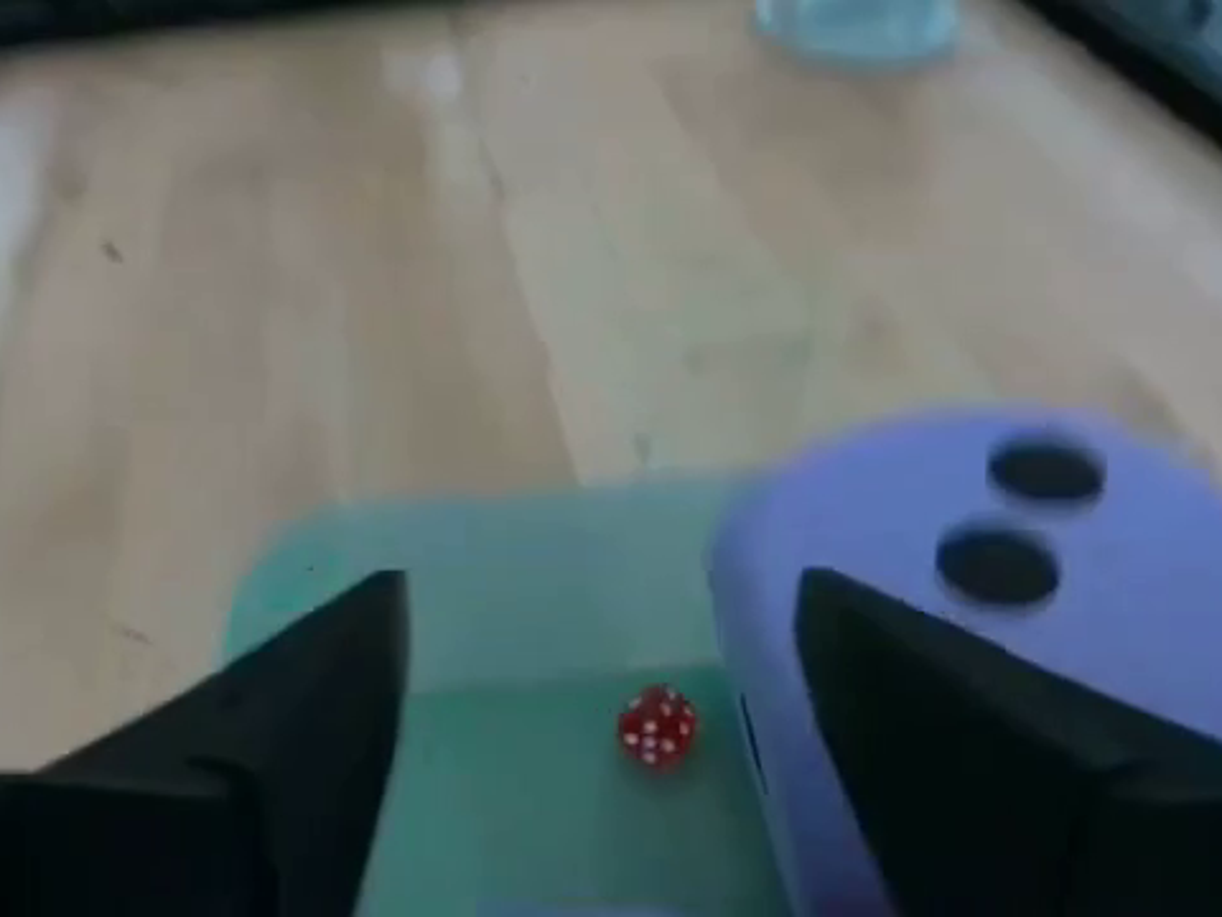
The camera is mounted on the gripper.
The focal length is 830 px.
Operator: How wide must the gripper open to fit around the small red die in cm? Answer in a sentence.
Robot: To grasp the small red die, the gripper must open about 1.8 cm.
